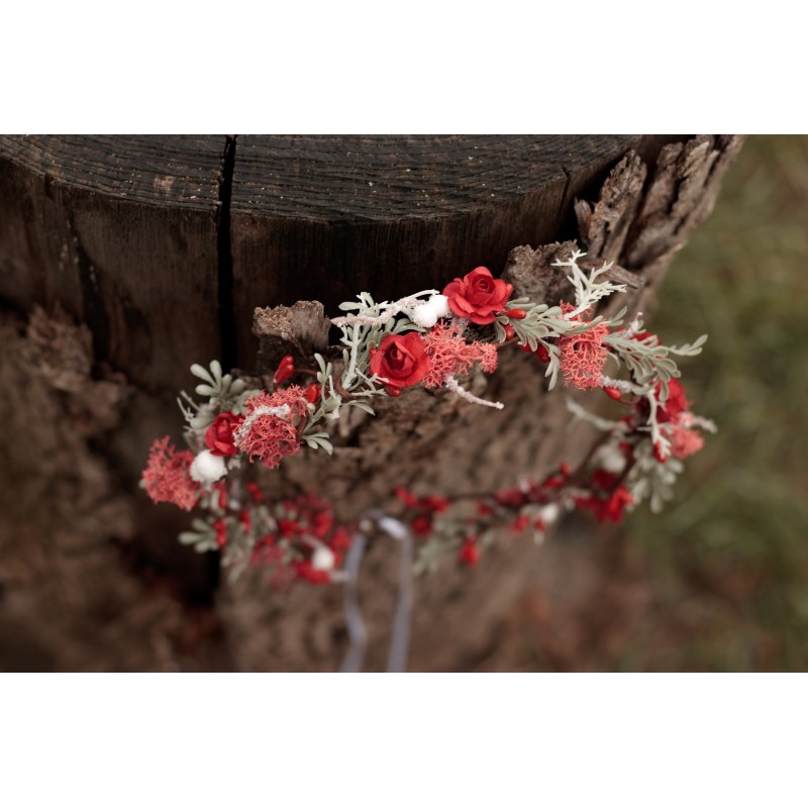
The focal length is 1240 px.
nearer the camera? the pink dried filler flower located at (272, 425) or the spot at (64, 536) It's the pink dried filler flower located at (272, 425).
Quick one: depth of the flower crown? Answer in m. About 0.405 m from the camera.
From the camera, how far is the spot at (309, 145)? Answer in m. Maybe 0.424 m.
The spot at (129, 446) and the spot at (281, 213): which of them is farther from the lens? The spot at (129, 446) is further away.
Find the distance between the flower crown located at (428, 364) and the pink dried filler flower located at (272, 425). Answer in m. 0.057 m or so.
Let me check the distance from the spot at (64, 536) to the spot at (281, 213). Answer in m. The distance is about 0.236 m.
